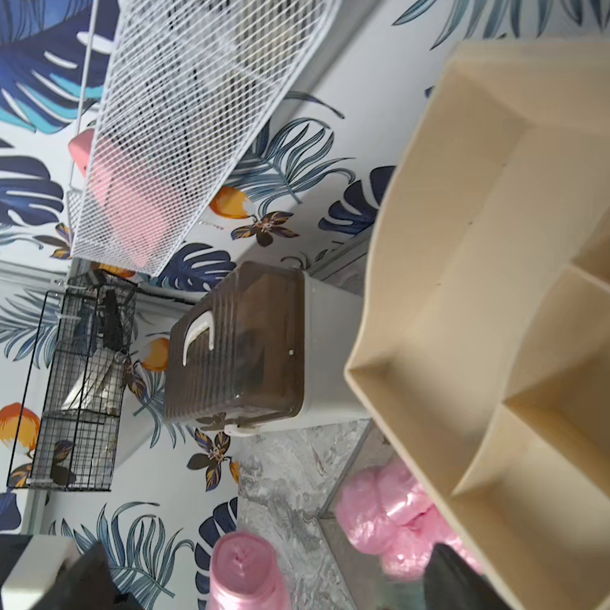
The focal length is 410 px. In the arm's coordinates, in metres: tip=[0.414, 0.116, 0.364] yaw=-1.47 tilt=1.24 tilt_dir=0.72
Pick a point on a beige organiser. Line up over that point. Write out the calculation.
Beige organiser: at (609, 367)
Spot straight below the gripper: (551, 559)
Error right in the image ≈ 0.036 m
Error up in the image ≈ 0.060 m
Image right, in the arm's axes = (cos(yaw), sin(yaw)) = (cos(-1.47), sin(-1.47)) = (0.101, -0.995)
Image up, in the arm's axes = (-sin(yaw), cos(yaw)) = (0.995, 0.101)
Move = error right × image right + error up × image up = 0.036 × (0.101, -0.995) + 0.060 × (0.995, 0.101) = (0.063, -0.030) m
Goal = tip + move = (0.414, 0.116) + (0.063, -0.030) = (0.477, 0.086) m
Length of the move = √(0.063² + (-0.030)²) = 0.070 m
Lined up before the move (within 0.02 m)? 0.070 ≥ 0.02, so no
